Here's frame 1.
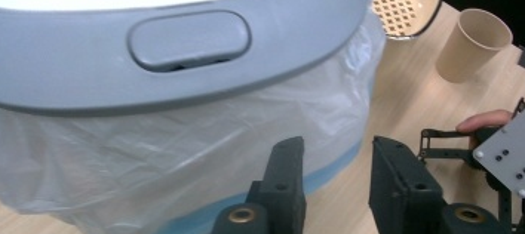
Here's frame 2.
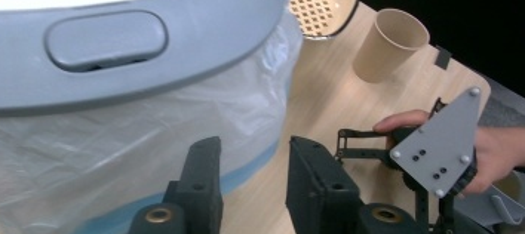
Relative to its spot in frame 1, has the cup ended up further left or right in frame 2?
left
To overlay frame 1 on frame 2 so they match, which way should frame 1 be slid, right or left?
left
